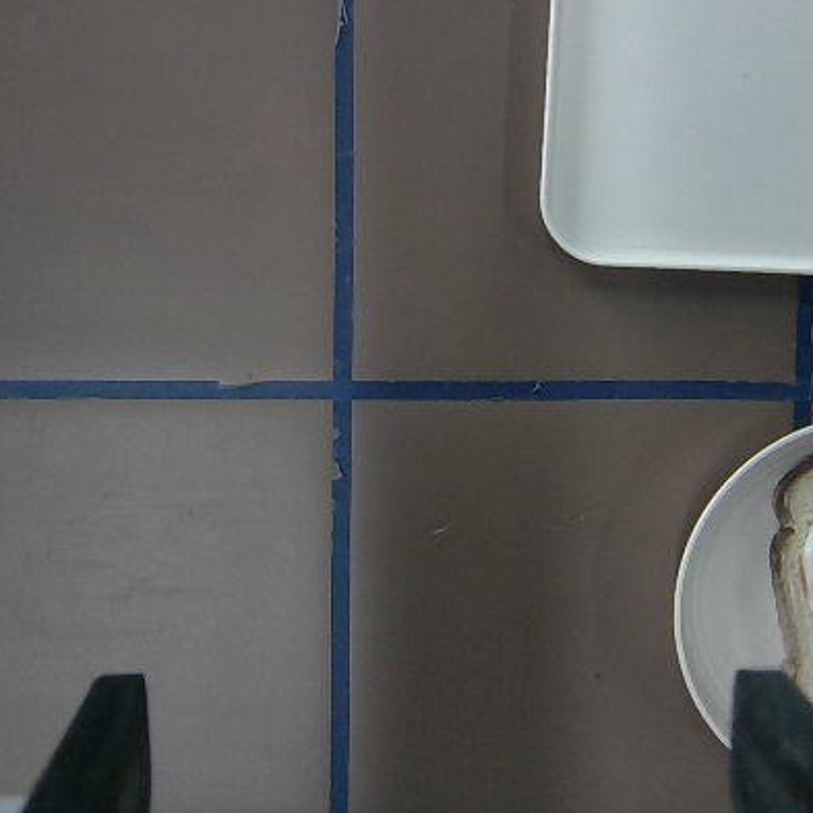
1. The tray at <780, 81>: how far in front of the fingers, along the direction the hand points?
0.348 m
2. Is the tray at <780, 81> leftward or rightward of the gripper?
right
